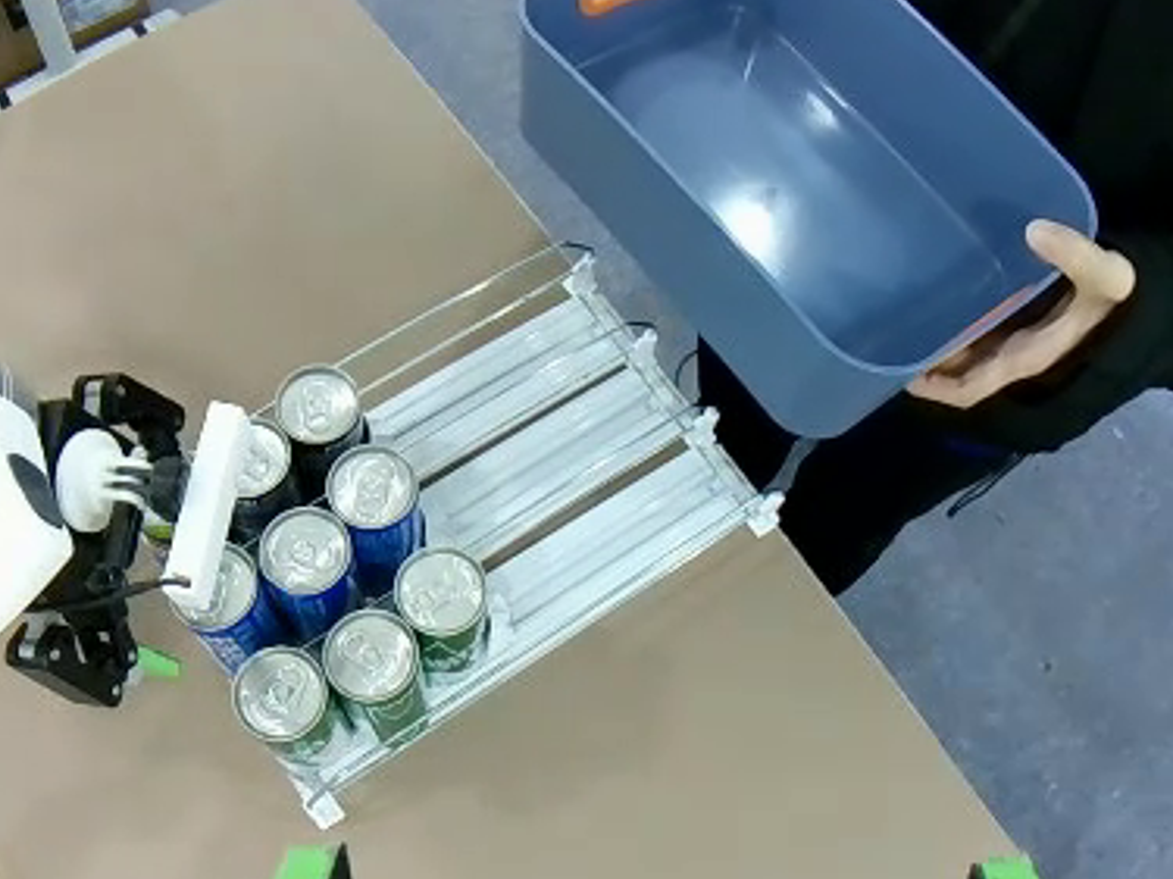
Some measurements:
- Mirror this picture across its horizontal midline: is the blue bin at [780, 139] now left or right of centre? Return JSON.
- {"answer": "right"}
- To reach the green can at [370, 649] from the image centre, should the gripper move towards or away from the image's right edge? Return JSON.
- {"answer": "away from"}
